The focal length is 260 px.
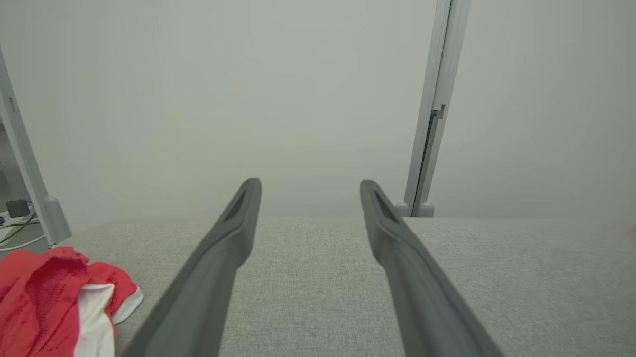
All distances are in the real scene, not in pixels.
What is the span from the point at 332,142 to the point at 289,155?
11.3 cm

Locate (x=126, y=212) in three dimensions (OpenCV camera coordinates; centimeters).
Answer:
(-52.7, 9.5, 70.1)

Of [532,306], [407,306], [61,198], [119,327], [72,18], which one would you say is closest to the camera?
[407,306]

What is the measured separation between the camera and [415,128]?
2.034ft

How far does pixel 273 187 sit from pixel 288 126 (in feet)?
0.552

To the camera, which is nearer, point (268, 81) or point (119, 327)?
point (119, 327)

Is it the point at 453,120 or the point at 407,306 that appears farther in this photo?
the point at 453,120

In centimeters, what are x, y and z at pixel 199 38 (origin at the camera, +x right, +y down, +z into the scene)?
(-25.3, -29.9, 53.5)

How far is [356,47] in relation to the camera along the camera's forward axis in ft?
1.792

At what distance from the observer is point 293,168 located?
65.8 cm

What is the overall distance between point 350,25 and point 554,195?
2.326 feet

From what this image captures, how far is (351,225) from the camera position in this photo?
389 millimetres

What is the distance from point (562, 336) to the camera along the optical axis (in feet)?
0.699

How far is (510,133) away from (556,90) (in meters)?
0.137

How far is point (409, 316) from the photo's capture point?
2.45 inches

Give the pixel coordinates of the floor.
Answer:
[8,177]

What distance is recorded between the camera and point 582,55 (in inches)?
21.51

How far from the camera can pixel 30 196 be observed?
0.665 metres
